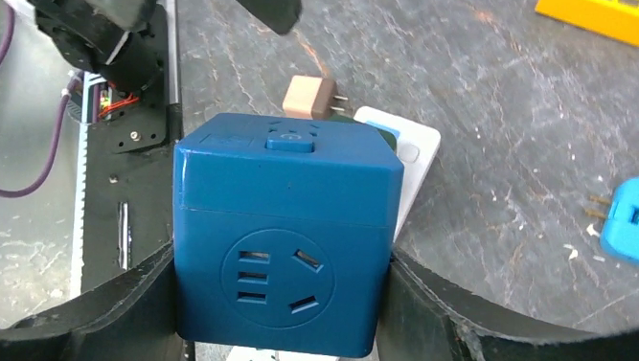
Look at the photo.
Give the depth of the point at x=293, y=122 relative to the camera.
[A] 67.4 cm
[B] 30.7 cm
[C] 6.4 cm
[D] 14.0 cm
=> D
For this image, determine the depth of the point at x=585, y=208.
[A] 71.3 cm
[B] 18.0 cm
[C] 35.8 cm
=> C
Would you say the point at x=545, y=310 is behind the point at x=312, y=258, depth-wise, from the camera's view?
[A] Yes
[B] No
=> A
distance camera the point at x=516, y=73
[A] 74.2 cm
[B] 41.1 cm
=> B
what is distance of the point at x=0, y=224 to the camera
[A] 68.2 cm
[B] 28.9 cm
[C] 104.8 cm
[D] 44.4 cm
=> D
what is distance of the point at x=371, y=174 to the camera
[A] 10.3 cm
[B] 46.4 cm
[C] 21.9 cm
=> A
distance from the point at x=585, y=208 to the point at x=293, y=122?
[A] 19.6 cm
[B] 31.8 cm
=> B
